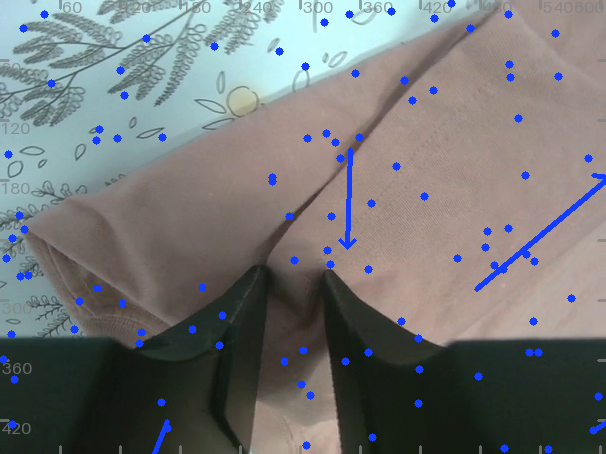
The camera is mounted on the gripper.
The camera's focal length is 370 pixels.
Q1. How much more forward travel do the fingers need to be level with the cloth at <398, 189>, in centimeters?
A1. 1.6

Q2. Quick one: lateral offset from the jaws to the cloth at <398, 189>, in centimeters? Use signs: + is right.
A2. 3.8

